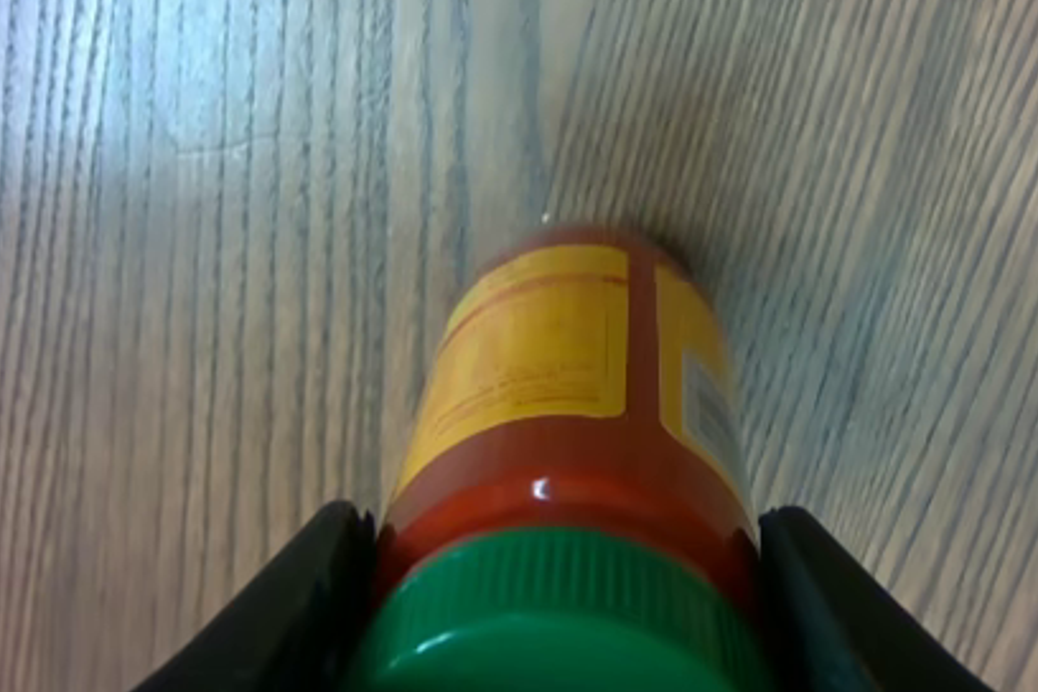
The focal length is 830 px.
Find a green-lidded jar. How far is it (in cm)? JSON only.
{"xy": [545, 616], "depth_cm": 6.5}
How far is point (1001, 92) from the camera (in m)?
0.20
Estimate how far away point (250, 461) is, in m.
0.23
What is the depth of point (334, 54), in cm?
21.2
